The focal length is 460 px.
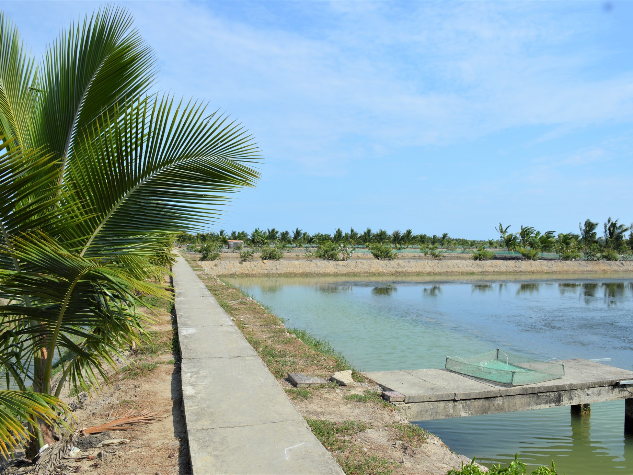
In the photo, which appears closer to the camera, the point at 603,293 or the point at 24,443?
the point at 24,443

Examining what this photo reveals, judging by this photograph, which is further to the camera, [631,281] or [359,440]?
[631,281]

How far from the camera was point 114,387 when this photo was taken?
573cm

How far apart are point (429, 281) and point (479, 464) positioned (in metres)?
26.4

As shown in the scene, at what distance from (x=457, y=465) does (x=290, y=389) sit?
2.06m

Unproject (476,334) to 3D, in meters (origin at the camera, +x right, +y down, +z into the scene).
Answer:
(4.62, 2.81, 13.29)

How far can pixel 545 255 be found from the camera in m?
47.7

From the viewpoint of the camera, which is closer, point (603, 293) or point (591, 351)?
point (591, 351)

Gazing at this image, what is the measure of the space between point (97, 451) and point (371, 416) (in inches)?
100

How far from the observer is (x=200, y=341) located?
6.92 metres

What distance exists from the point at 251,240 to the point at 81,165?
49.8 metres

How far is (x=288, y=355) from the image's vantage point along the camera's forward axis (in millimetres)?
6971

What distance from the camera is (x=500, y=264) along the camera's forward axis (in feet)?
129

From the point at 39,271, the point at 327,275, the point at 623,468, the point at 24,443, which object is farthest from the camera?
the point at 327,275

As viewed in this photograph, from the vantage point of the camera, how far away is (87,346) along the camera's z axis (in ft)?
11.8

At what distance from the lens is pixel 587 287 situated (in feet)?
96.1

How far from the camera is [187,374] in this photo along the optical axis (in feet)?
17.3

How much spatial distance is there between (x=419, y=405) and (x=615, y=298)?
2309cm

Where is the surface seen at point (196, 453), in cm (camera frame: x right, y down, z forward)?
(-88, 159, 340)

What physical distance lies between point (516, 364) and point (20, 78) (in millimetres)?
7414

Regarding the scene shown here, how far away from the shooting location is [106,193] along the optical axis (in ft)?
10.6

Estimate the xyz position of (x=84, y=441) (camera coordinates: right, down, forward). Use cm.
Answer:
(-195, 171, 387)

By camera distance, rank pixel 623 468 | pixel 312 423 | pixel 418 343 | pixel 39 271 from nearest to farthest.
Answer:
pixel 39 271
pixel 312 423
pixel 623 468
pixel 418 343
